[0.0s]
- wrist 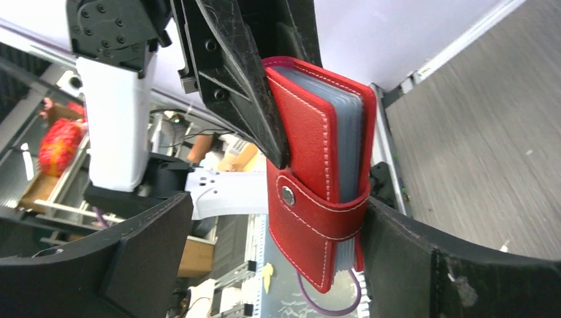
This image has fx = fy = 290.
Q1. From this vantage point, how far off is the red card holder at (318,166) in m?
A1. about 0.106 metres

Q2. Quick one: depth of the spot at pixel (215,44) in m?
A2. about 0.153 metres

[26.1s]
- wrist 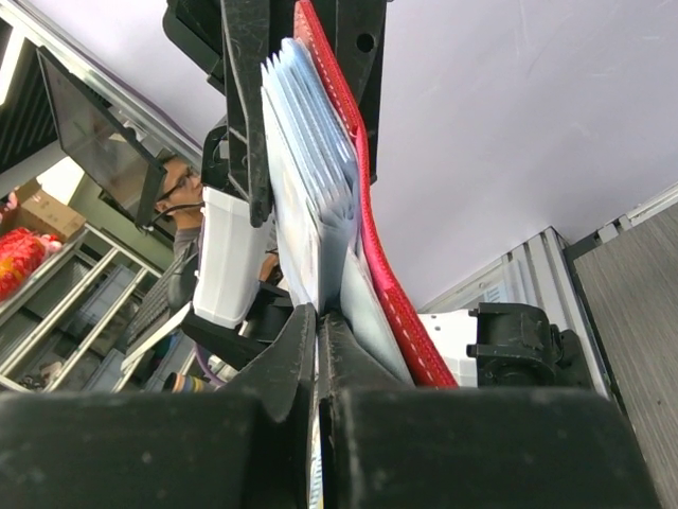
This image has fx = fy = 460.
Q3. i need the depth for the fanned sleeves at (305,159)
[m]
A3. about 0.133 metres

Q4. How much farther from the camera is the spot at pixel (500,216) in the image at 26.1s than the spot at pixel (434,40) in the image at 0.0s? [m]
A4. 0.154 metres

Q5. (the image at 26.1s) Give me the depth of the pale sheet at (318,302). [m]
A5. about 0.135 metres

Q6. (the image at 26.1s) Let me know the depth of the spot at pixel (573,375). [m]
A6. about 0.501 metres

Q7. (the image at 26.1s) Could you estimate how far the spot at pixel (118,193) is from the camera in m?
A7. about 0.765 metres

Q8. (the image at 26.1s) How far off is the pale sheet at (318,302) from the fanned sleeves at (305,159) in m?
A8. about 0.042 metres

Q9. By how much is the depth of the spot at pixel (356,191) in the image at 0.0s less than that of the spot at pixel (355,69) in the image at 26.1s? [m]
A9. 0.078 metres

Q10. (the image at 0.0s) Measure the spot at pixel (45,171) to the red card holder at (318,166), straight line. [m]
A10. about 4.138 metres

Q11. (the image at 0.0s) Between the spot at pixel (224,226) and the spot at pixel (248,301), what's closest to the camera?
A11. the spot at pixel (248,301)

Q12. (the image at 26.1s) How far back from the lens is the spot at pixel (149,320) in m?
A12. about 0.795 metres

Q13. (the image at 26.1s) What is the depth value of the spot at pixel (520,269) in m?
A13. about 0.701 metres

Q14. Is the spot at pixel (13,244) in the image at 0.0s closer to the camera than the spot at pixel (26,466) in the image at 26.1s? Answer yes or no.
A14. no

